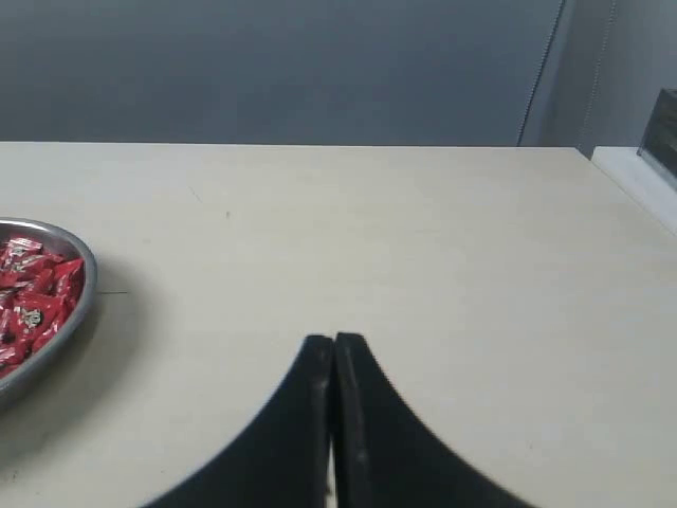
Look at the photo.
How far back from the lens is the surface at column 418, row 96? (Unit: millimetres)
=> 937 mm
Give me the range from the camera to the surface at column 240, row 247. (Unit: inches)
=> 18.7 in
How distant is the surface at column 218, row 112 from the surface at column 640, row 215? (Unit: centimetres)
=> 65.6 cm
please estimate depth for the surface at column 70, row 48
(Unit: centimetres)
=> 81.7 cm
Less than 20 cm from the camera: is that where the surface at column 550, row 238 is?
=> no
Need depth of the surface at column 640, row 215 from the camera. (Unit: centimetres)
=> 54.6 cm
